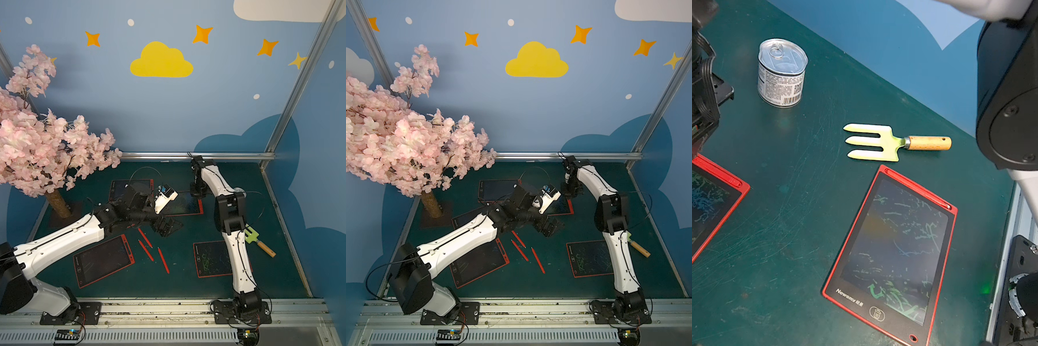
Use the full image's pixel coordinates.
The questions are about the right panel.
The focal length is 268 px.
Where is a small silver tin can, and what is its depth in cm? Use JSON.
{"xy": [783, 72], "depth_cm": 38.8}
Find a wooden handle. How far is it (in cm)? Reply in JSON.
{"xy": [930, 144], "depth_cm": 46.7}
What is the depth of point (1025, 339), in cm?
35.7
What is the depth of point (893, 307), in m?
0.34
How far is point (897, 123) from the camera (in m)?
0.49
